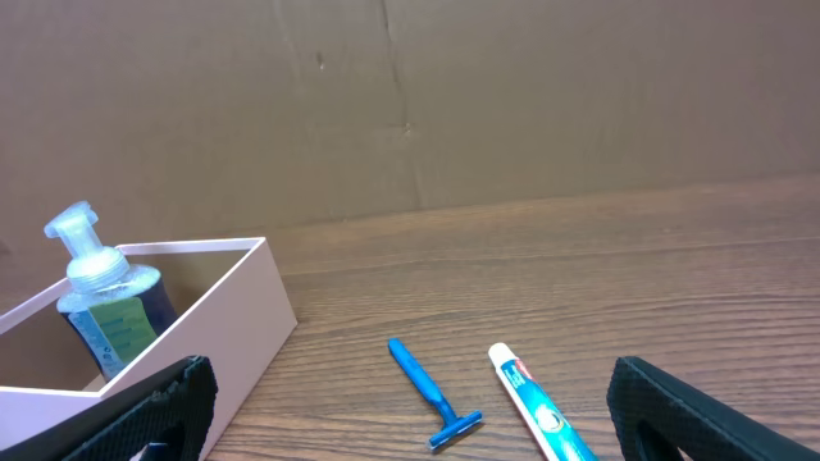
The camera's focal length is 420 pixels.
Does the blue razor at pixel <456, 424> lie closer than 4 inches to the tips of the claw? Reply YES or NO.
NO

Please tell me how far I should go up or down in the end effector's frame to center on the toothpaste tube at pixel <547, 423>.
down by 5.9 inches

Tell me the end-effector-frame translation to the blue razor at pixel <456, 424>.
right by 1.3 inches, down by 6.6 inches and forward by 5.1 inches

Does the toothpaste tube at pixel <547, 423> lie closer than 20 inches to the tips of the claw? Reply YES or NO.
YES

